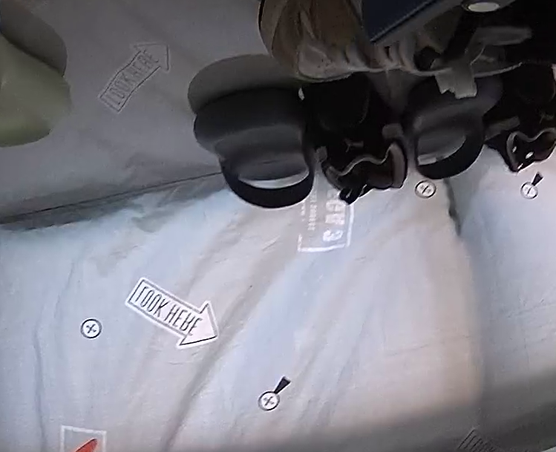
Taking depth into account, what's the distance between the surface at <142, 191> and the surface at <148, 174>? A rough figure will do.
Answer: 8 centimetres
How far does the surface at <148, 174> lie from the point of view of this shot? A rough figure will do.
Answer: 69 centimetres
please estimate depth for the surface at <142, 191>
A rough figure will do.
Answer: 77 centimetres
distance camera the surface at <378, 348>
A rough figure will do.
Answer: 77 centimetres
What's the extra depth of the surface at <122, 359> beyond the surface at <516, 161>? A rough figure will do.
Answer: 17 centimetres
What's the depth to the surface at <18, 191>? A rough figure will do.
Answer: 64 centimetres
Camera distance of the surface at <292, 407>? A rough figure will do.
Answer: 76 centimetres
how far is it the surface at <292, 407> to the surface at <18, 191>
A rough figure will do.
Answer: 47 centimetres
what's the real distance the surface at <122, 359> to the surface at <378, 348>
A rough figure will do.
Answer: 36 centimetres
